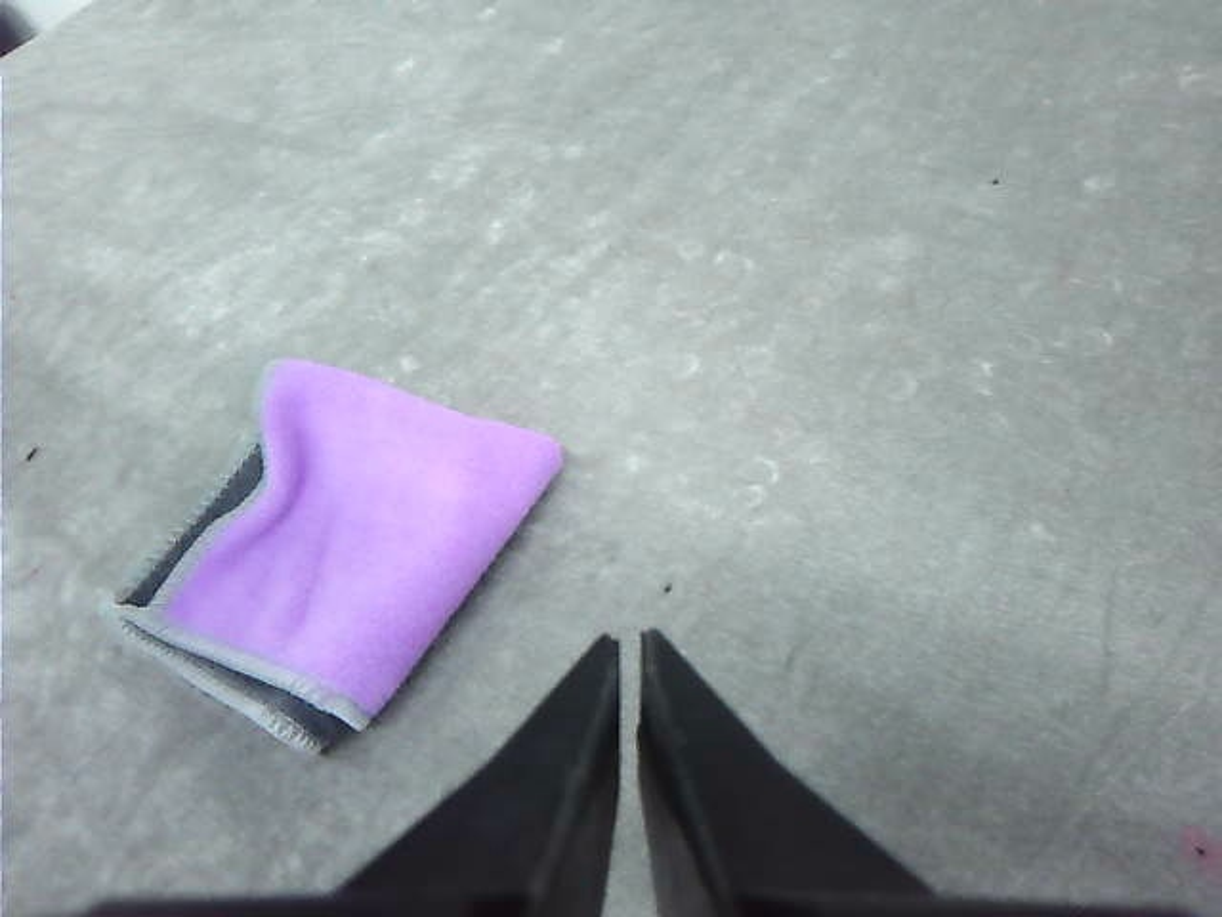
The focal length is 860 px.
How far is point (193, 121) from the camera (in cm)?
58.9
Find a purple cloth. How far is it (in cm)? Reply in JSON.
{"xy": [392, 495], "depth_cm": 30.5}
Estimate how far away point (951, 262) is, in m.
0.36
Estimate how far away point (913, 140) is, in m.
0.41
